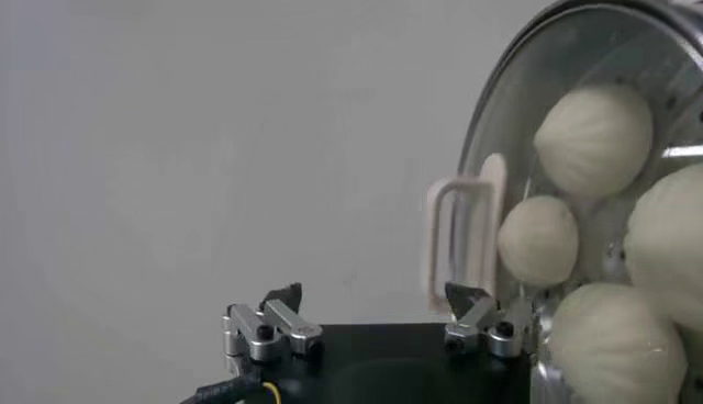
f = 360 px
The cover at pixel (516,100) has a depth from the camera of 302 mm.
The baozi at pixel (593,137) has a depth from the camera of 233 mm.
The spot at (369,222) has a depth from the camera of 555 mm.
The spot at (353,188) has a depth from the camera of 551 mm.
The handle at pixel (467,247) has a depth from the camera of 354 mm.
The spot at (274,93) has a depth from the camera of 543 mm.
